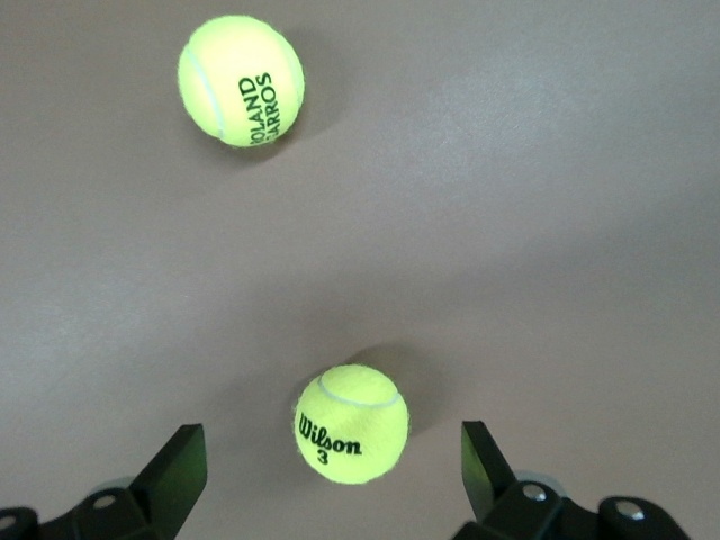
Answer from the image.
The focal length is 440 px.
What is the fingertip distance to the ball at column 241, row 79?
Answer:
6.7 inches from the fingertips.
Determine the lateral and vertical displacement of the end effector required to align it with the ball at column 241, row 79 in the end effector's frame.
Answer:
The gripper should go 1.9 inches to the left and 5.8 inches up.
